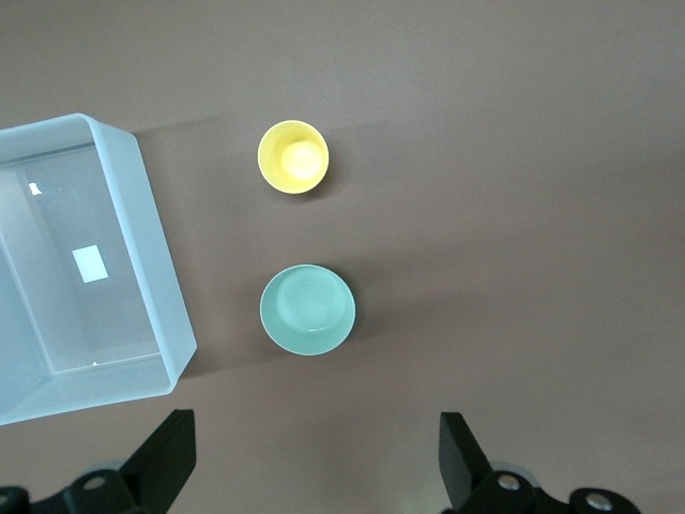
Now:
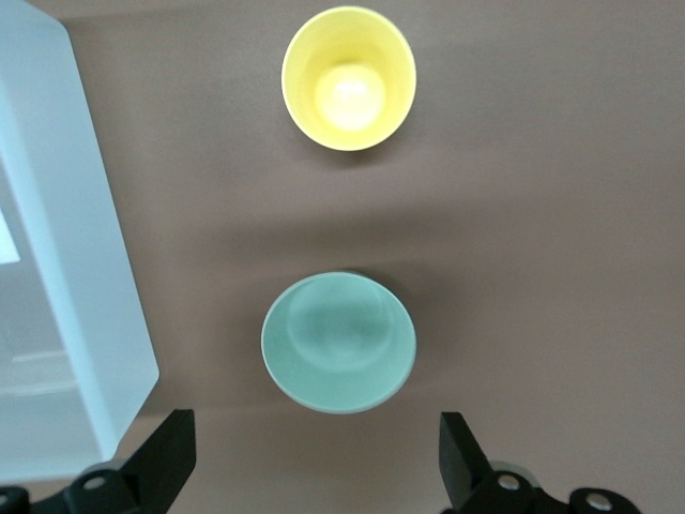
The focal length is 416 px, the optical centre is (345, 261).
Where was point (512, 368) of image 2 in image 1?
[427, 322]
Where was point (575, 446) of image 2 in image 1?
[480, 374]
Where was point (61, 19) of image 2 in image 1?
[132, 132]
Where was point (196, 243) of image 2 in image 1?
[216, 256]
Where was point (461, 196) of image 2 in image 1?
[377, 212]
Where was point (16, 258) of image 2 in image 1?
[105, 275]
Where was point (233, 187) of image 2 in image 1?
[237, 219]
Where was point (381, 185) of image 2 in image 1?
[327, 210]
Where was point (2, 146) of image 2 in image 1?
[117, 207]
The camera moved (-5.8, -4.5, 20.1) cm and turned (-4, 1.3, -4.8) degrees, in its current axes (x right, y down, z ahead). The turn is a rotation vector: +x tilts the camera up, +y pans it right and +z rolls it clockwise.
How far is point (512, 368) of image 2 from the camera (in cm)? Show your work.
Match in image 1: (427, 322)
Lens distortion: small
Corrected for the turn = (427, 322) rotated by (4, -1.3, 4.8) degrees = (413, 299)
Shift in x = 413 − 512 = -99 px
Pixels from centre = 413 − 345 = 68 px
Depth = (focal length × move right − pixels from centre × move ahead) ÷ shift = (416 × (-5.8) − 68 × 20.1) ÷ (-99) = (-2412.8 − 1366.8) ÷ (-99) = -3779.6 ÷ (-99) = 38.2 cm
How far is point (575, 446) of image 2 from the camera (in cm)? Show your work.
Match in image 1: (480, 374)
Lens distortion: small
Corrected for the turn = (480, 374) rotated by (4, -1.3, 4.8) degrees = (459, 353)
Shift in x = 459 − 575 = -116 px
Pixels from centre = 459 − 345 = 114 px
Depth = (focal length × move right − pixels from centre × move ahead) ÷ shift = (416 × (-5.8) − 114 × 20.1) ÷ (-116) = (-2412.8 − 2291.4) ÷ (-116) = -4704.2 ÷ (-116) = 40.6 cm
